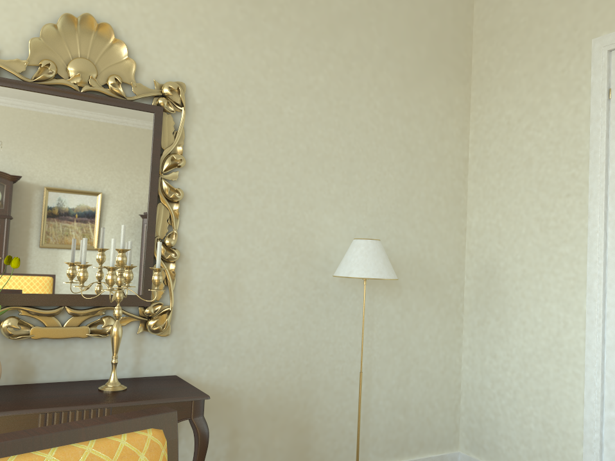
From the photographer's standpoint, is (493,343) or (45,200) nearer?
(45,200)

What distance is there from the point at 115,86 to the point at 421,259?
89.6 inches

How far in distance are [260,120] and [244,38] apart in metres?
0.48

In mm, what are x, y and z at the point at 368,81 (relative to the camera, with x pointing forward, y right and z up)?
(3764, 404, 988)

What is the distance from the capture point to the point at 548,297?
141 inches

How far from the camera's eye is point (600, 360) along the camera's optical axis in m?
3.25

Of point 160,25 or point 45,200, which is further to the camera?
point 160,25

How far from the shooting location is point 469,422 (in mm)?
4048

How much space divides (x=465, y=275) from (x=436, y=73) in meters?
1.47

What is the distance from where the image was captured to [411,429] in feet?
12.8

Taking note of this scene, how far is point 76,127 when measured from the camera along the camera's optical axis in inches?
109

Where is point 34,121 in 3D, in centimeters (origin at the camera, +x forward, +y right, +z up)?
(267, -129, 51)

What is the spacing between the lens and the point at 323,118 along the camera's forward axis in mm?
3571

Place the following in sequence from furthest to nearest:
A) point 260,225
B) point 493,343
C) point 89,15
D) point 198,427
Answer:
point 493,343, point 260,225, point 89,15, point 198,427

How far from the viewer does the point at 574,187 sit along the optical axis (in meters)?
3.48

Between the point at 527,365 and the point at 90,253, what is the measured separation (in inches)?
108

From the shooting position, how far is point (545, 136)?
3.68 meters

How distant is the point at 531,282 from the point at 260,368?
1.83m

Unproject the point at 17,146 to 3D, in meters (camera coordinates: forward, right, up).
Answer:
(2.63, -1.35, 0.39)

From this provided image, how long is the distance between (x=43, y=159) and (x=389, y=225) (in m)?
2.16

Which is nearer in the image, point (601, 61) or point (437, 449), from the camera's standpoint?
point (601, 61)

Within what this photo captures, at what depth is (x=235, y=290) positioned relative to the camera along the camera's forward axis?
324 cm

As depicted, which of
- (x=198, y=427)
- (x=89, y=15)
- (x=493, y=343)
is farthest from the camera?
(x=493, y=343)
